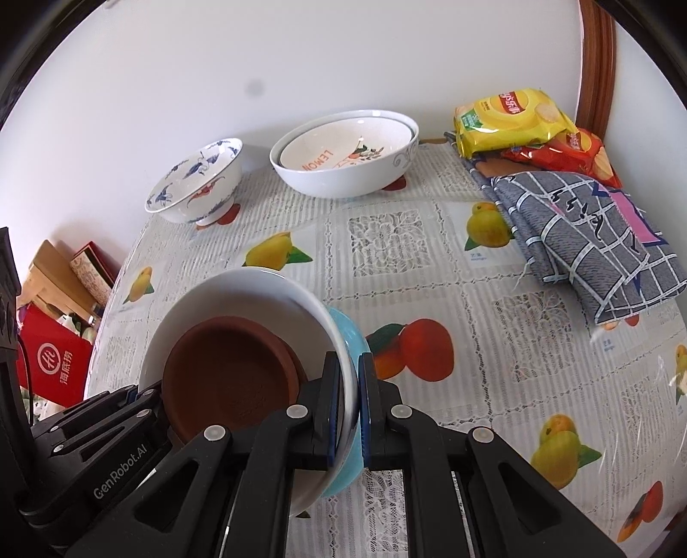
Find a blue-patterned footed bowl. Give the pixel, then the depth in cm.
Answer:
(193,180), 38.3 cm

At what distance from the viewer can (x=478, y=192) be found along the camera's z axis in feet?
0.960

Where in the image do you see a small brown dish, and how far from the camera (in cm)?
(232, 369), 12.0 cm

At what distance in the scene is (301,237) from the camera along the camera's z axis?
288 mm

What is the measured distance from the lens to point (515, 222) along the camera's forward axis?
22.8 cm

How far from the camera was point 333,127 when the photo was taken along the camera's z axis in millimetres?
355

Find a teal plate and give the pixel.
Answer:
[349, 330]

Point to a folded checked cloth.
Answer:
(588, 241)

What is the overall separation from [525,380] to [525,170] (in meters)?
0.305

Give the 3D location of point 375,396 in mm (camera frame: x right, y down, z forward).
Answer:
(9, 36, 86)

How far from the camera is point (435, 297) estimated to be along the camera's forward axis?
0.225 metres

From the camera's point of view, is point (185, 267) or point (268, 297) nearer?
point (268, 297)

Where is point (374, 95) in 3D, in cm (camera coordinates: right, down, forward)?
(4.2, -32.1, 34.3)

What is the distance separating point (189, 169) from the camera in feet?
1.222

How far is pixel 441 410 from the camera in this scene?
17.5cm

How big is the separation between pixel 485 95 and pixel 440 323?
42.6 cm

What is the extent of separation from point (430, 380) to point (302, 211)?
251 millimetres

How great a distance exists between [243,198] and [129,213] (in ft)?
1.236

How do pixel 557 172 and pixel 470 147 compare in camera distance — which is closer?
pixel 557 172

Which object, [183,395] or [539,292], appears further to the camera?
[539,292]

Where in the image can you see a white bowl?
(240,292)

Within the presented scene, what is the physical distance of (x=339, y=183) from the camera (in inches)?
10.51
